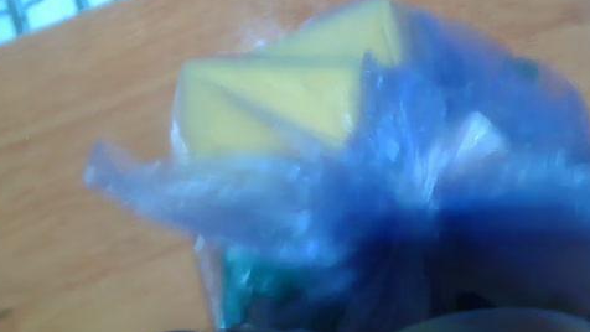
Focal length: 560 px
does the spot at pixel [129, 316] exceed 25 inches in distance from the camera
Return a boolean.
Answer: False
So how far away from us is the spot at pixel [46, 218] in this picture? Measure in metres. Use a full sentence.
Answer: From where the picture was taken, the spot at pixel [46, 218] is about 0.366 metres away.
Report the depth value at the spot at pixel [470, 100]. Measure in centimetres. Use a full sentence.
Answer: From where the picture was taken, the spot at pixel [470, 100] is about 25.7 centimetres away.
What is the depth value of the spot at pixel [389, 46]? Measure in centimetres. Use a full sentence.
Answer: The distance from the camera to the spot at pixel [389, 46] is 27.8 centimetres.
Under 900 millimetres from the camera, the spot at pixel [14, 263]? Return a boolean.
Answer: True
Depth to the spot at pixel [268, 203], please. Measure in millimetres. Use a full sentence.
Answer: From the lens, the spot at pixel [268, 203] is about 230 millimetres away.
